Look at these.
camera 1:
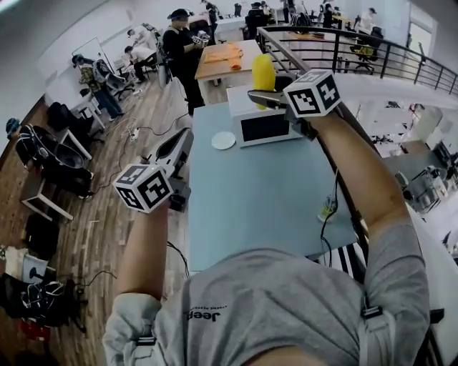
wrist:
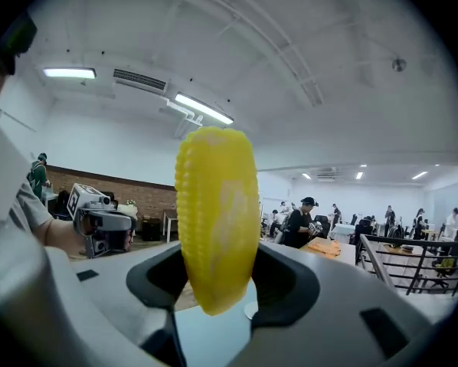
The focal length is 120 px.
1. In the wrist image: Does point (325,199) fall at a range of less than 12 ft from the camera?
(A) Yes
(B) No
(B)
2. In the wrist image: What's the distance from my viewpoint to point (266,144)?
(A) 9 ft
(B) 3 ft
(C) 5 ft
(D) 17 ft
(A)
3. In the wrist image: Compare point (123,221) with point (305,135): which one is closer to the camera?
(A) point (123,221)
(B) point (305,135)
(A)
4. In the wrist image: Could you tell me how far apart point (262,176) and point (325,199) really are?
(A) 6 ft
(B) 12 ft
(B)
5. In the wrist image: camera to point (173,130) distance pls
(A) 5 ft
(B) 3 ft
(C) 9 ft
(C)
